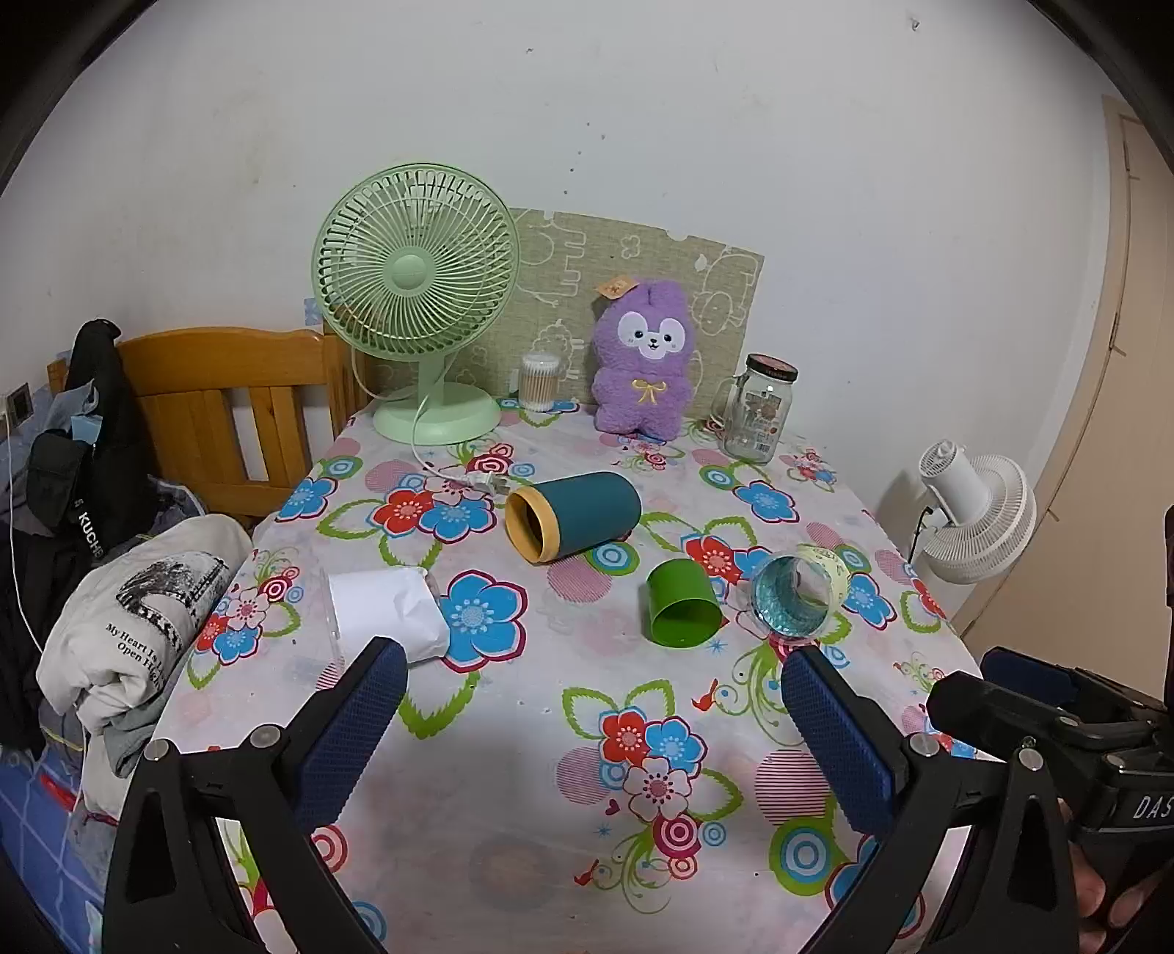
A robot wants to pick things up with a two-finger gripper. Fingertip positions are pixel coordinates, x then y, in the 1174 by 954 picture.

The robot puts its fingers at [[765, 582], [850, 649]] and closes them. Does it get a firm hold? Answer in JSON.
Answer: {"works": false, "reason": "finger_hits_object"}

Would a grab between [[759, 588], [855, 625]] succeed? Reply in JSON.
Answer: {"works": false, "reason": "slips"}

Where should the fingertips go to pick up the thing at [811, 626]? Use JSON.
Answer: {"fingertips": [[761, 563], [851, 594]]}

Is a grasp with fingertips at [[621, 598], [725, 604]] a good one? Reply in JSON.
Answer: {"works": true}

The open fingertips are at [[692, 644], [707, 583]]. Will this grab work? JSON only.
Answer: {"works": true}

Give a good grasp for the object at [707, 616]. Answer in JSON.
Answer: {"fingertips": [[626, 587], [730, 619]]}

